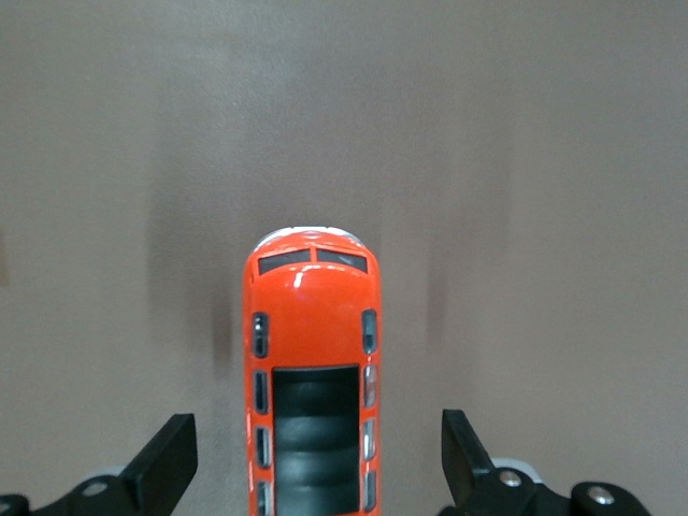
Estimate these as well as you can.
> Say how the jaws should travel, in their own frame, to arrive at the bus seen at x=313, y=376. Use centimetres.
left by 0, up by 3 and back by 3
